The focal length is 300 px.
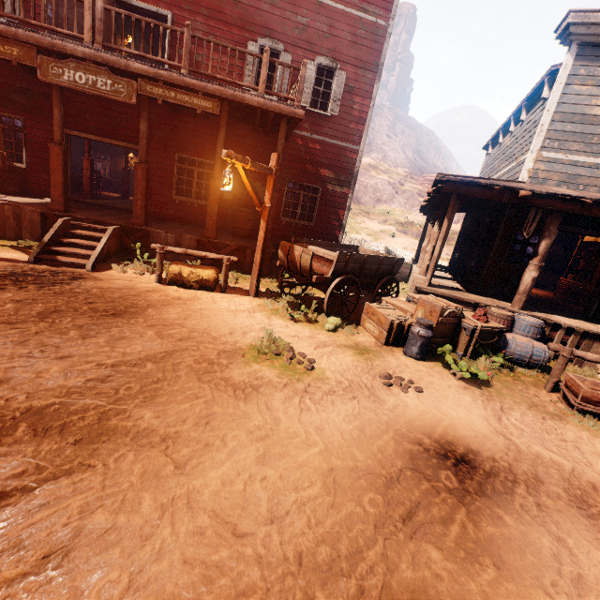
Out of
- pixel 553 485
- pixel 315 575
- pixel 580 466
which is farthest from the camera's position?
pixel 580 466

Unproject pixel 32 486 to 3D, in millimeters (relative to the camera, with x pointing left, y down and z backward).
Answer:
(1971, 1370, -2209)

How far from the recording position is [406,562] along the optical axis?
7.26ft

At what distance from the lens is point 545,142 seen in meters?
8.16

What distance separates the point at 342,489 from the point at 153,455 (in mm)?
1722

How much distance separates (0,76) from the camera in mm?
9188

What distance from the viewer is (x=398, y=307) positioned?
7008 mm

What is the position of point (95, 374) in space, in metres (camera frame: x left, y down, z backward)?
(2.42, 0.88, -3.54)

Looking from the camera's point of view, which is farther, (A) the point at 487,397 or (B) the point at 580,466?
(A) the point at 487,397

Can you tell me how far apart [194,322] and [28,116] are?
33.1 ft

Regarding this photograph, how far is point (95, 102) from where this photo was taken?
977 cm

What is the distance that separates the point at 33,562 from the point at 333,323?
210 inches

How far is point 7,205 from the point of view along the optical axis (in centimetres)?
780

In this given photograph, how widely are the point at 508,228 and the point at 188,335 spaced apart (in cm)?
847

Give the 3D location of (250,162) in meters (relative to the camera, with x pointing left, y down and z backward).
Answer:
(0.99, -2.75, -6.01)

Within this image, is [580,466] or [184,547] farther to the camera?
[580,466]

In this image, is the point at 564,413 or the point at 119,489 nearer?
the point at 119,489

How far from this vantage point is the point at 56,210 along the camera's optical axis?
812cm

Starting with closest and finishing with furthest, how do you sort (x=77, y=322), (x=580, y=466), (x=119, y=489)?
(x=119, y=489), (x=580, y=466), (x=77, y=322)

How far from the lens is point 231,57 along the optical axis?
10.0 meters

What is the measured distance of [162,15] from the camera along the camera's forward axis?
9.35m

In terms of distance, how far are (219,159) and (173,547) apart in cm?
869

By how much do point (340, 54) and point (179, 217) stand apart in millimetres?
8139
